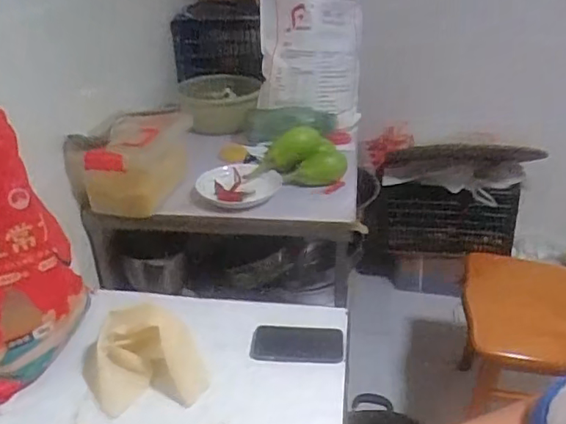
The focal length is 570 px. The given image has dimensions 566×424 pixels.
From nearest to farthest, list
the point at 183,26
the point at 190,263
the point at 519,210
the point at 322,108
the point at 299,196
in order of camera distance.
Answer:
the point at 299,196 < the point at 190,263 < the point at 322,108 < the point at 183,26 < the point at 519,210

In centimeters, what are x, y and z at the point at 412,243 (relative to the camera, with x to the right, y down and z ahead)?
(48.8, 12.0, 211.7)

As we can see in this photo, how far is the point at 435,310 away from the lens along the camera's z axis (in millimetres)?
2186

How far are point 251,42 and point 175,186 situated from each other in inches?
39.51

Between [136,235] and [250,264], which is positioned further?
[250,264]

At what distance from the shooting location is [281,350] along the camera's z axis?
3.135ft

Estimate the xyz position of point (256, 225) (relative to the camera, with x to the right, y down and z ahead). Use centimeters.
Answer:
(-5.9, 3.1, 128.3)

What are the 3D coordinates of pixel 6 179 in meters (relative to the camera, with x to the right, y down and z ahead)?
(-0.394, -0.047, 0.820)

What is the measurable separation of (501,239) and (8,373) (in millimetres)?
1790

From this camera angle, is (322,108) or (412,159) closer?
(322,108)

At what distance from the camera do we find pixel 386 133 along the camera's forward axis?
2.179 meters

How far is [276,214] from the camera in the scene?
124.4 centimetres

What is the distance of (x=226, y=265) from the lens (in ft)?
4.817

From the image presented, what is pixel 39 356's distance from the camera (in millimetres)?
880

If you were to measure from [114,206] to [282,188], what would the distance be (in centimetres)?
38.6

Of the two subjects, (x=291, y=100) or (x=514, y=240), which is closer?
(x=291, y=100)

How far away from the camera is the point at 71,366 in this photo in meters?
0.966

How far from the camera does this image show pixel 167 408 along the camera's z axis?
83.6 cm

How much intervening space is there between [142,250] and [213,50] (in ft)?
3.138

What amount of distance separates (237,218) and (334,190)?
0.808 ft

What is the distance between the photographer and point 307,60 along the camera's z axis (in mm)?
1641

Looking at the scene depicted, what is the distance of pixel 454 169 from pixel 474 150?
0.094m

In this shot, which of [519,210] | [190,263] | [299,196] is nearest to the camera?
[299,196]
